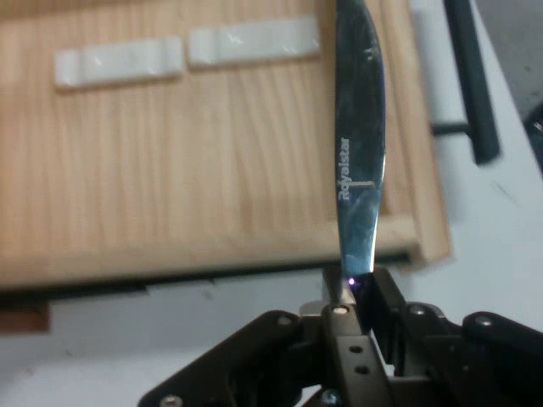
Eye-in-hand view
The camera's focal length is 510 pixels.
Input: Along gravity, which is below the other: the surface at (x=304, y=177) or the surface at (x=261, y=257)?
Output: surface at (x=304, y=177)
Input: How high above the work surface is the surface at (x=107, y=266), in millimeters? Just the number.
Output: 93
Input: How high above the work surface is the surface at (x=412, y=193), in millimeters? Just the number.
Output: 92
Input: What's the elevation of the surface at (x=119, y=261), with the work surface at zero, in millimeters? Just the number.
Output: 93
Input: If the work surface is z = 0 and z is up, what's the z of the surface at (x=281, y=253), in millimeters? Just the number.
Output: 95
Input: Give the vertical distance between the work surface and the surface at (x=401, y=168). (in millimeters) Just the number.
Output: 90
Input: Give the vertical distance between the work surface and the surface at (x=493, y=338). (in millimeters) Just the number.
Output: 265
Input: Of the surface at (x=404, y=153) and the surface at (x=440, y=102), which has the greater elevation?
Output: surface at (x=404, y=153)
